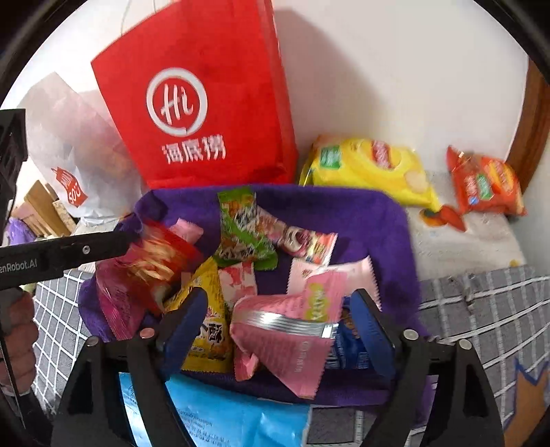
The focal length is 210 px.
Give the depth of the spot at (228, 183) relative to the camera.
Roughly 25.5 cm from the viewpoint.
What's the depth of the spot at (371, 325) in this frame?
8.3 cm.
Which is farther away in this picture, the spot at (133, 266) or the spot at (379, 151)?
That's the spot at (379, 151).
